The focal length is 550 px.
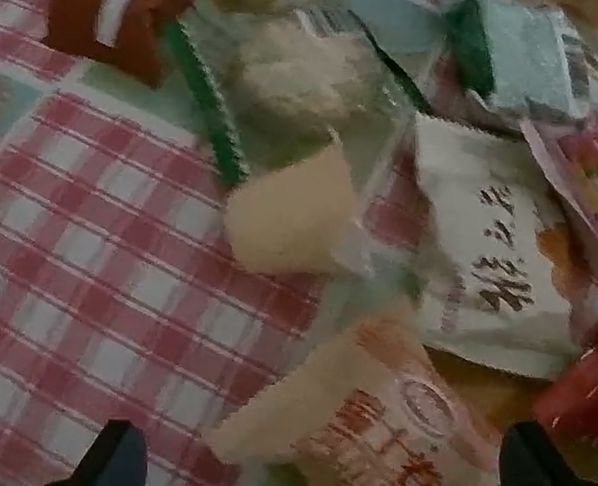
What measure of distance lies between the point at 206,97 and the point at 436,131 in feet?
0.264

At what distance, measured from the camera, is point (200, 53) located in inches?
7.08

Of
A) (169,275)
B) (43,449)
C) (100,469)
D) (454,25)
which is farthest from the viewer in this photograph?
(454,25)

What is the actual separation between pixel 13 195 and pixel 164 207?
0.053 meters

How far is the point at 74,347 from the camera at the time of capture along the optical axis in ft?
0.493

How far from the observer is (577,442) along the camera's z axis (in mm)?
149

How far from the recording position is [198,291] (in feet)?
0.536

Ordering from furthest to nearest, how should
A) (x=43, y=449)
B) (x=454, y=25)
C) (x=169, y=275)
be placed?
(x=454, y=25) > (x=169, y=275) > (x=43, y=449)

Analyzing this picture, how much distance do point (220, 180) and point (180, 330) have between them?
5.2 cm

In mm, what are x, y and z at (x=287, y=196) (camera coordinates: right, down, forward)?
(-3, -12, 147)

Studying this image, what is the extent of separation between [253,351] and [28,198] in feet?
0.296

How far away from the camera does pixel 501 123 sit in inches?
7.81

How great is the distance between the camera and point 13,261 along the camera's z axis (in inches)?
6.17

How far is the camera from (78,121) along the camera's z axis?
0.180 m

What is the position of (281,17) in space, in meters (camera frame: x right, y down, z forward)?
(-0.007, -0.081, 0.185)

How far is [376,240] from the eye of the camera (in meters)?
0.180

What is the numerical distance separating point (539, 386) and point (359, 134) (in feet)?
0.359

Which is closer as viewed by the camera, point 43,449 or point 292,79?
point 43,449

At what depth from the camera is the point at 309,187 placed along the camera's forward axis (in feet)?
0.475

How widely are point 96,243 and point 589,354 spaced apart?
0.158 metres

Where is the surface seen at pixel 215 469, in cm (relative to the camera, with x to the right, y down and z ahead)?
(-2.4, 6.4, 14.4)

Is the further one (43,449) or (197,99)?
(197,99)

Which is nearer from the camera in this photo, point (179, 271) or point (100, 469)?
point (100, 469)
